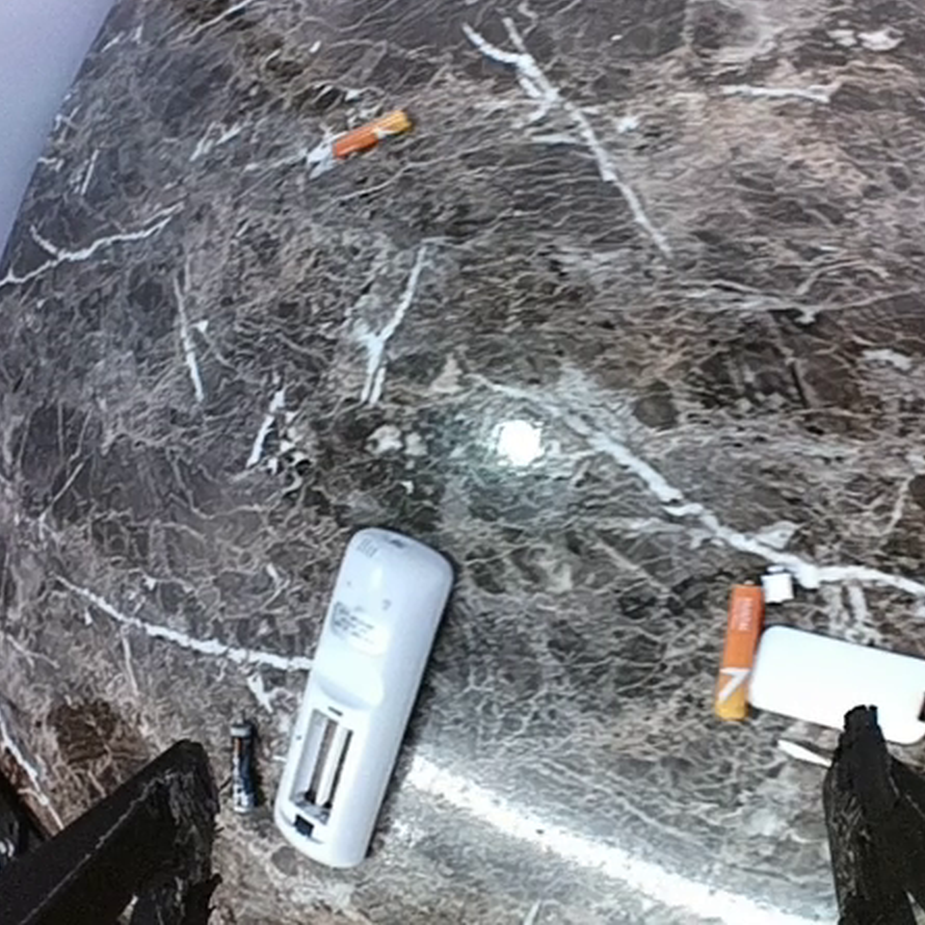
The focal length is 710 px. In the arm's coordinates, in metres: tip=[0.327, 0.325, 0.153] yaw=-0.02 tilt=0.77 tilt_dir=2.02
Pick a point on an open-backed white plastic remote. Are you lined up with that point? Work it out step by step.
Open-backed white plastic remote: at (364, 697)
Spot straight below the gripper: (693, 673)
Gap right in the image ≈ -0.117 m
Gap up in the image ≈ -0.012 m
Image right, in the arm's axes = (cos(yaw), sin(yaw)) = (cos(-0.02), sin(-0.02)) = (1.000, -0.020)
Image up, in the arm's axes = (-sin(yaw), cos(yaw)) = (0.020, 1.000)
Move = gap right × image right + gap up × image up = -0.117 × (1.000, -0.020) + (-0.012) × (0.020, 1.000) = (-0.117, -0.010) m
Target = tip + move = (0.327, 0.325) + (-0.117, -0.010) = (0.210, 0.315) m
Distance to move = √((-0.117)² + (-0.010)²) = 0.117 m
Lined up (within 0.02 m)? 0.117 ≥ 0.02, so no
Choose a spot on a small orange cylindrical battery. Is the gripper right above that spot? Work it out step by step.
Small orange cylindrical battery: at (371, 134)
Spot straight below the gripper: (693, 673)
Gap right in the image ≈ -0.134 m
Gap up in the image ≈ 0.236 m
Image right, in the arm's axes = (cos(yaw), sin(yaw)) = (cos(-0.02), sin(-0.02)) = (1.000, -0.020)
Image up, in the arm's axes = (-sin(yaw), cos(yaw)) = (0.020, 1.000)
Move = gap right × image right + gap up × image up = -0.134 × (1.000, -0.020) + 0.236 × (0.020, 1.000) = (-0.129, 0.239) m
Target = tip + move = (0.327, 0.325) + (-0.129, 0.239) = (0.198, 0.564) m
Distance to move = √((-0.129)² + 0.239²) = 0.272 m
Lined up (within 0.02 m)? 0.272 ≥ 0.02, so no
